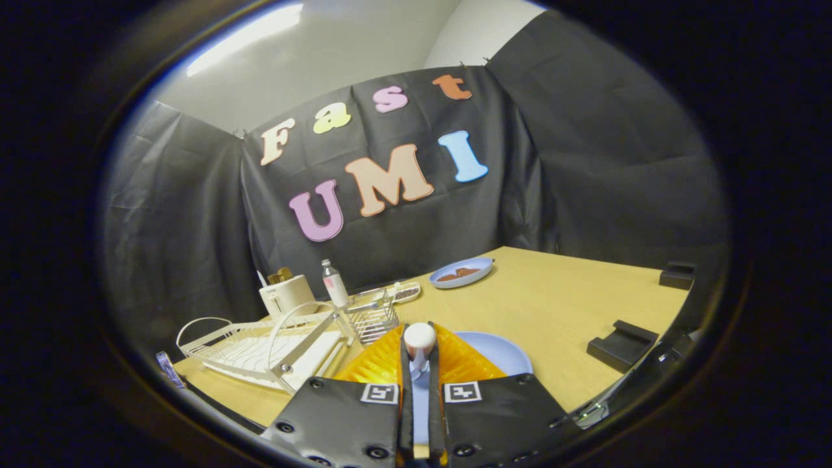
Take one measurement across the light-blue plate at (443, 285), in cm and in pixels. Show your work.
Physical span ~ 19.9 cm
Opposite edges: (431, 282), (492, 264)
Apparent span = sqrt((492 - 431)**2 + (282 - 264)**2) = 64 px
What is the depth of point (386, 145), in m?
0.961
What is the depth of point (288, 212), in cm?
95.3
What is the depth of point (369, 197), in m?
0.972
